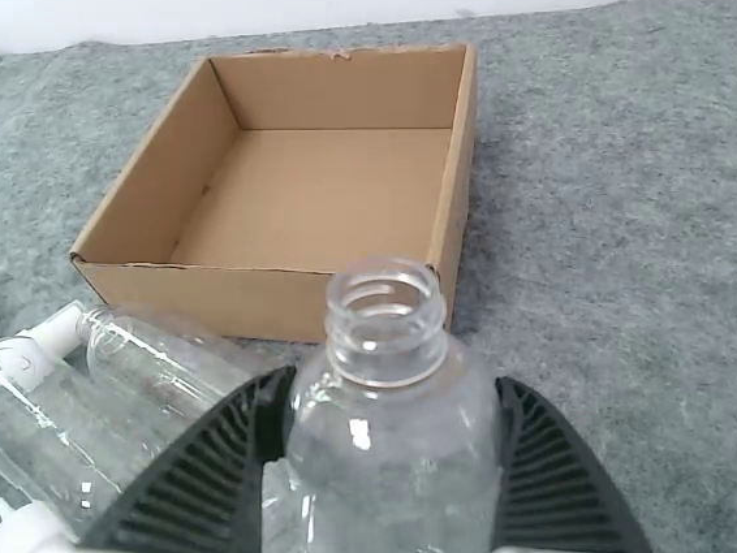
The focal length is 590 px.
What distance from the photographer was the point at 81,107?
17.66 inches

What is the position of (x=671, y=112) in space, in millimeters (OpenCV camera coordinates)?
(162, -88, 318)

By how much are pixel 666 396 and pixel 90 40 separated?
0.533 meters

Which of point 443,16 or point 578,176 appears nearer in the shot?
point 578,176

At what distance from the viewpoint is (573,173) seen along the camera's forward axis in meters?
0.295

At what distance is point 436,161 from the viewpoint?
326 millimetres

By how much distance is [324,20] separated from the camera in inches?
18.62

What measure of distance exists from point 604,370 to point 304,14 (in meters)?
0.373

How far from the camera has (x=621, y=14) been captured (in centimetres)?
38.9

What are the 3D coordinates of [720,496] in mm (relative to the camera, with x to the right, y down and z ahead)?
(114, 72, 194)

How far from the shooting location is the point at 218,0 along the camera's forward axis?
47.1cm

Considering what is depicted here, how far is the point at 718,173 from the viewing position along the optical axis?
28.0cm

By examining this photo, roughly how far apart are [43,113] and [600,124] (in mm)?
403

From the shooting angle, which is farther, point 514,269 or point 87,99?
point 87,99

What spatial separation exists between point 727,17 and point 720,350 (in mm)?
252

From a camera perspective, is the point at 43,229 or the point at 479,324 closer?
the point at 479,324

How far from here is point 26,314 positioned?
0.311 m

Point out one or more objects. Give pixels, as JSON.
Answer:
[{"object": "cardboard box", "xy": [264, 301]}, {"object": "clear upright bottle", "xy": [387, 350]}]
